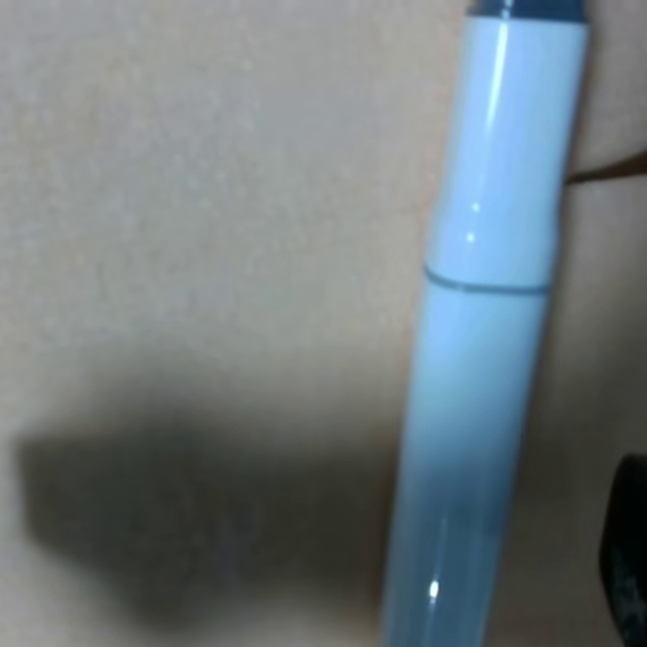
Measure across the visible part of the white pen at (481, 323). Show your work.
Real size ≈ 1.6 cm
Edge pixels: (422, 313), (540, 333)
Size in pixels = √((540 - 422)² + (333 - 313)²) = 120 px
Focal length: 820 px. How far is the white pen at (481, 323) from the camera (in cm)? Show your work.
Distance from the camera = focal length × real size / size in pixels = 820 × 1.6 / 120 = 10.9 cm
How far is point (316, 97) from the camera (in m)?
0.113
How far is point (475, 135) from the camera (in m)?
0.105
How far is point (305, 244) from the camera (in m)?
0.121
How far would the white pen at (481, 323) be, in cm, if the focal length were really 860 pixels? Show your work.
Distance from the camera = focal length × real size / size in pixels = 860 × 1.6 / 120 = 11.5 cm
